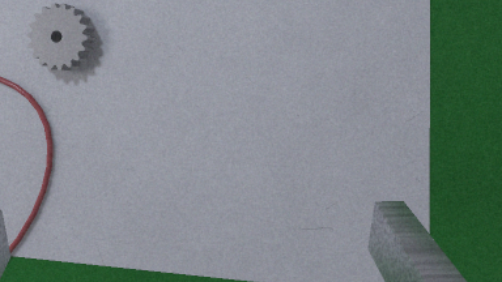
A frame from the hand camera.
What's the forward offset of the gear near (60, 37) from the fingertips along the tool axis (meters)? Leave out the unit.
0.250

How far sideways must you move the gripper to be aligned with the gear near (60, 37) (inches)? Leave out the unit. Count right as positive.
-3.8

